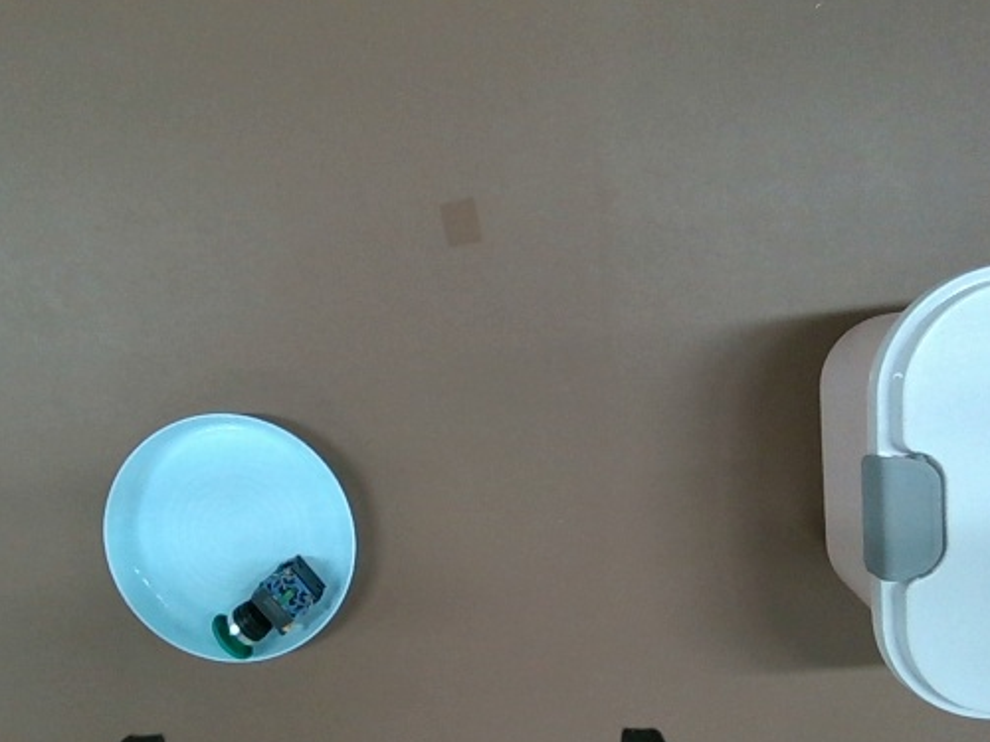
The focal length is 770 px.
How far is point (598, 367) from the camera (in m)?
0.534
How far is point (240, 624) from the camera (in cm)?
54.8
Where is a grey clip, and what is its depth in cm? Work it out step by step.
Location: (903, 513)
Opposite edges: (903, 456), (903, 582)
Size in the image = 582 - 456 = 126 px
True size ≈ 6.4 cm
Distance = focal length · true size / size in the image = 770 · 6.4 / 126 = 39.1 cm
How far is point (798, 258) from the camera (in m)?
0.513
